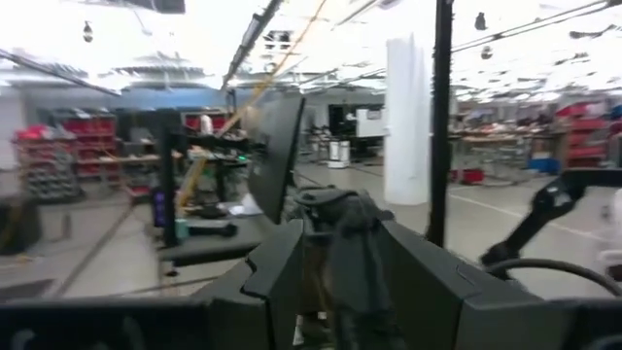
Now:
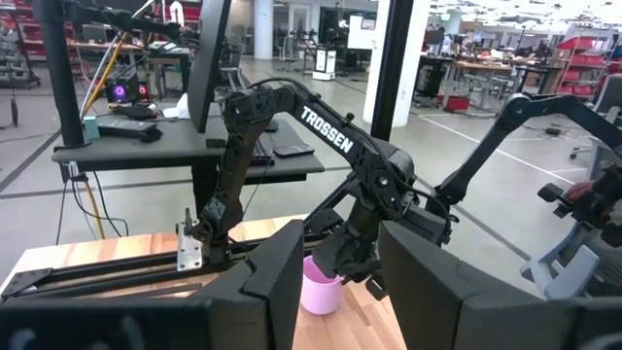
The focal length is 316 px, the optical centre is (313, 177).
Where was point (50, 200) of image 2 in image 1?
hidden
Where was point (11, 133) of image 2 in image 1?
[63, 244]
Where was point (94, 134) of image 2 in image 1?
[184, 234]
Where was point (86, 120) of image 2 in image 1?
[178, 222]
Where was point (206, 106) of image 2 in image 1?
[281, 201]
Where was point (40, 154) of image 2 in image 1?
[91, 260]
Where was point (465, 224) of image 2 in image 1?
hidden
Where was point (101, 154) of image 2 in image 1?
[194, 250]
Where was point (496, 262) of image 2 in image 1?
hidden
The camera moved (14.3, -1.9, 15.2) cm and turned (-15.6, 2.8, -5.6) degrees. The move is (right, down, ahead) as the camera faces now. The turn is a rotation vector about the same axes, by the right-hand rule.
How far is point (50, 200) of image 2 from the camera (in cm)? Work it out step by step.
Match in image 1: hidden, so can't triangulate
Estimated depth ≈ 228.6 cm
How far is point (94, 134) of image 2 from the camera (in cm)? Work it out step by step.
Match in image 1: (184, 234)
Lens distortion: small
Without the rotation = (184, 234) rotated by (15.6, -2.8, 5.6) degrees = (166, 134)
Disparity in x = 166 - 94 = 72 px
Pixels from centre = 166 - 313 = -147 px
Depth = (focal length * move right - pixels from centre * move ahead) / disparity = (316 * 14.3 - (-147) * 15.2) / 72 = (4518.8 - (-2234.4)) / 72 = 6753.2 / 72 = 93.8 cm
